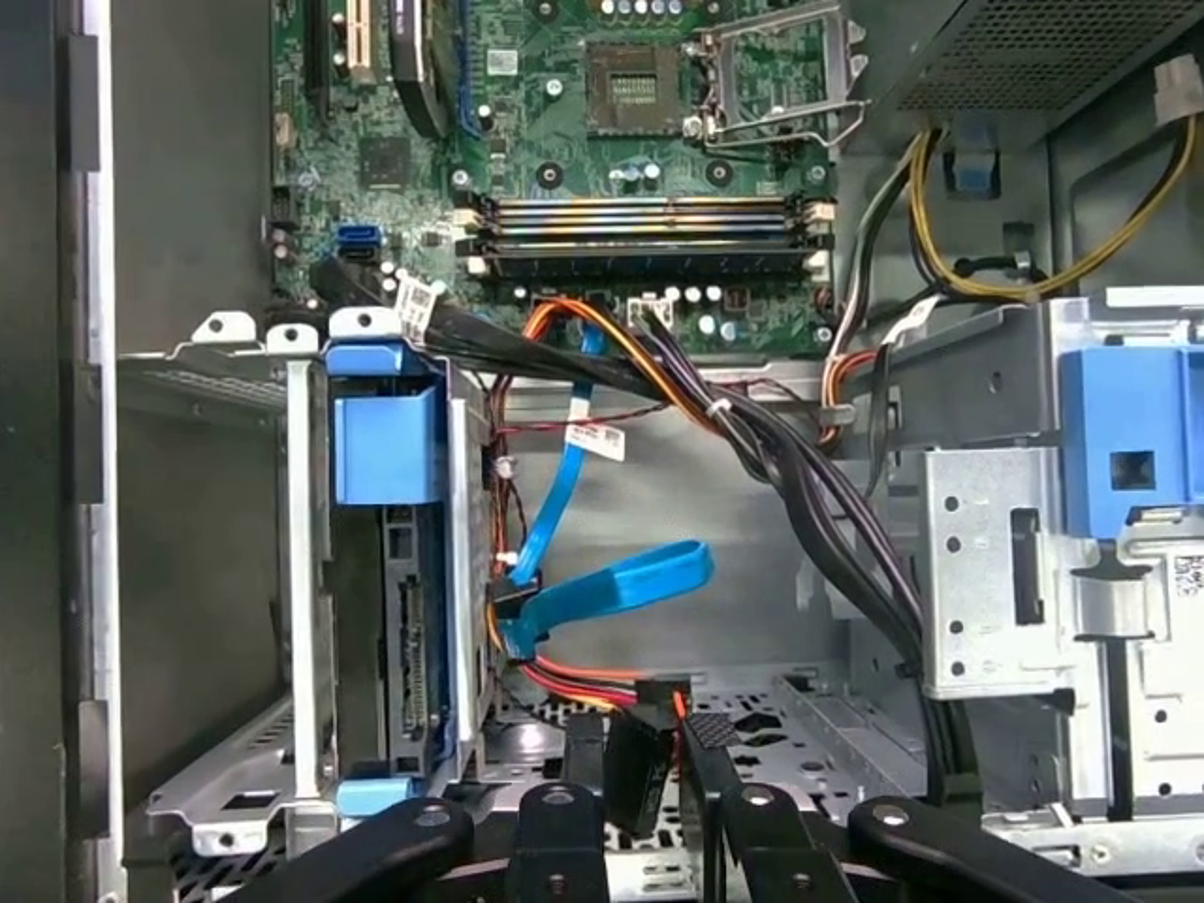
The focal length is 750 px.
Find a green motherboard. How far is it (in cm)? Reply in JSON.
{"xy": [570, 95], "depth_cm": 32.8}
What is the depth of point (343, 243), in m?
0.32
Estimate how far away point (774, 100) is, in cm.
33.0
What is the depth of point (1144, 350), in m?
0.17
